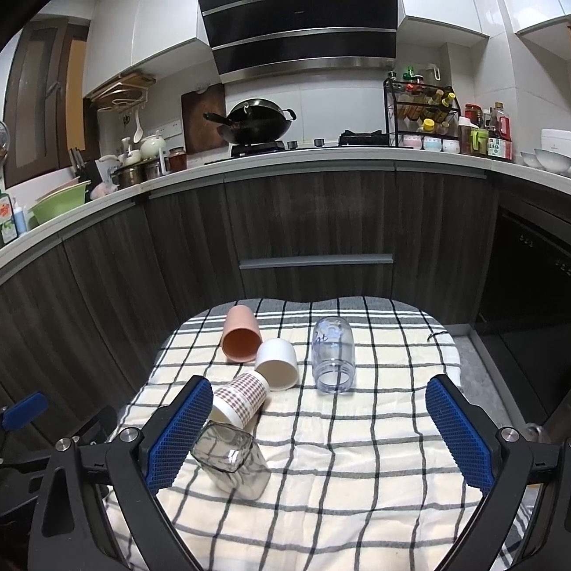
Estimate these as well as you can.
Q: If the robot picked up the white cup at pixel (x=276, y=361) and carried it over to the cloth at pixel (x=367, y=488), would it move up or down in the image?
A: Down
Q: So to get the cloth at pixel (x=367, y=488) to the white cup, are we moving it closer to the camera or farther from the camera?
A: Farther
Q: The gripper's maximum opening is 48 mm. Is the white cup too wide to go between the fingers? Return a boolean.
A: True
Q: The cloth at pixel (x=367, y=488) is fixed in place; which horizontal direction should the white cup be shifted to reach it?
A: Right
